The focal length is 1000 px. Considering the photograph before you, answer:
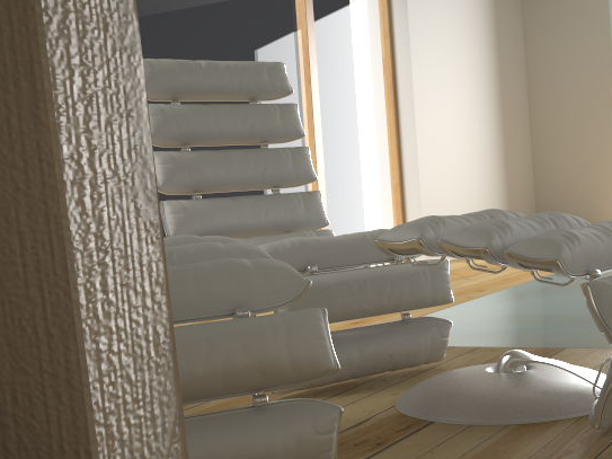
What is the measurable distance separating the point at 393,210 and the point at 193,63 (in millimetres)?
3349

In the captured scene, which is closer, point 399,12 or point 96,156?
point 96,156

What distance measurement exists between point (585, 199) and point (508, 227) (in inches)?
239

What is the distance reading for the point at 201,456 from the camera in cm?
168

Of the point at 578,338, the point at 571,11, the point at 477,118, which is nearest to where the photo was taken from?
the point at 578,338

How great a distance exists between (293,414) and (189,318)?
0.82ft

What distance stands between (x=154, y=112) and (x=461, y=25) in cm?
442

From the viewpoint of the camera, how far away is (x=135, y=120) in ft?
0.90

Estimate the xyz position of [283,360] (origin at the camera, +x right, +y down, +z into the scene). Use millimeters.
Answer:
(-37, 223, 1731)

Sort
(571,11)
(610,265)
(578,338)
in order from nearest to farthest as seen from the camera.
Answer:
(610,265), (578,338), (571,11)

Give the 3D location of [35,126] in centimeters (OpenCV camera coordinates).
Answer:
(-6, -2, 24)

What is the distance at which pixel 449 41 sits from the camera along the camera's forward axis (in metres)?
6.88

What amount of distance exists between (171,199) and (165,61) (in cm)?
153

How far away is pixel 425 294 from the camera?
8.78 feet

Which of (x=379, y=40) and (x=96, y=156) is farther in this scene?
(x=379, y=40)

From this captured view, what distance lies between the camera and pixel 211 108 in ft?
10.4

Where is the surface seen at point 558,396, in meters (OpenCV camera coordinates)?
(0.54, 0.36, 2.12)

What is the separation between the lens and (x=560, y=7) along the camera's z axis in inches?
312

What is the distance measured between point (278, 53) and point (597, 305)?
12.3 ft

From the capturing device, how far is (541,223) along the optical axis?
2258 mm

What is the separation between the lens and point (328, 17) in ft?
19.2

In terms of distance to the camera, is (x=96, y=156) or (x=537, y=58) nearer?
(x=96, y=156)

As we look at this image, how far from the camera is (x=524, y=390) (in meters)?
2.15
